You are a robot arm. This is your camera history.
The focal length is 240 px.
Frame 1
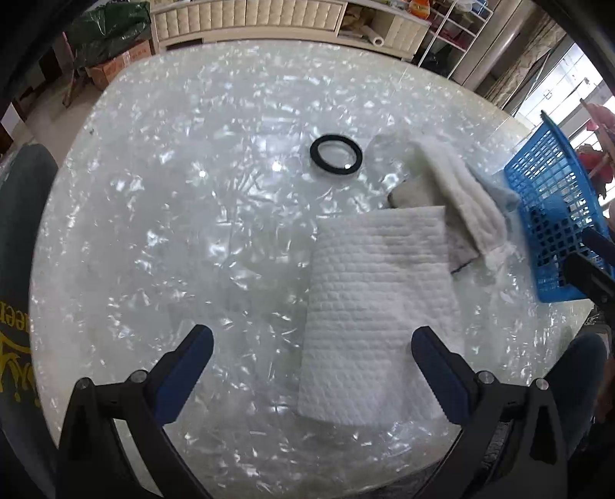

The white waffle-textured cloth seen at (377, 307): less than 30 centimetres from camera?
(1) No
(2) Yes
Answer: 2
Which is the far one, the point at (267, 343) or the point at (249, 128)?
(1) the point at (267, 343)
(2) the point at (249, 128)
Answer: 2
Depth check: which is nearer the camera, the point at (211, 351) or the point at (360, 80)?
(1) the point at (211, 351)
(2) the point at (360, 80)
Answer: 1
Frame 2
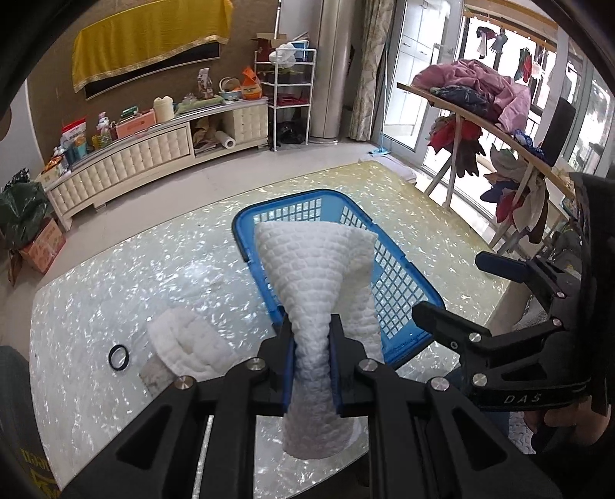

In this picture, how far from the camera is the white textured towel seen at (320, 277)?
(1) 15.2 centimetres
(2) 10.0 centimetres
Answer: 2
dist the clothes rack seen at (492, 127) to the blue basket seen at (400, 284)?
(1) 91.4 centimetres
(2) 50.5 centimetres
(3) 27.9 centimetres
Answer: 2
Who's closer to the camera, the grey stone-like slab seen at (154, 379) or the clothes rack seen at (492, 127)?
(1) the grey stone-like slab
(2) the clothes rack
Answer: 1
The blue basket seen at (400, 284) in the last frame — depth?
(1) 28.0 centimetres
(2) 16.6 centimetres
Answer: 1
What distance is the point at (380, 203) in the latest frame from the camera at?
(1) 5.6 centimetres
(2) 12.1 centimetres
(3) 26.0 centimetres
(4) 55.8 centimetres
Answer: 4
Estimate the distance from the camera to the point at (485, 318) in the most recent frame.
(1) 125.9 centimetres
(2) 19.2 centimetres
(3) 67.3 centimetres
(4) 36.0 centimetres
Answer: 4
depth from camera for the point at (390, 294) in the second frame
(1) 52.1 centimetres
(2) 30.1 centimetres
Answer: 2
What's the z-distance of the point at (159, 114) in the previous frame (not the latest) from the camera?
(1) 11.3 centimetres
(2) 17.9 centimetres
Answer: 2
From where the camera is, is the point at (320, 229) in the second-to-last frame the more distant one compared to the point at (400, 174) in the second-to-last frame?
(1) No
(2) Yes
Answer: 1
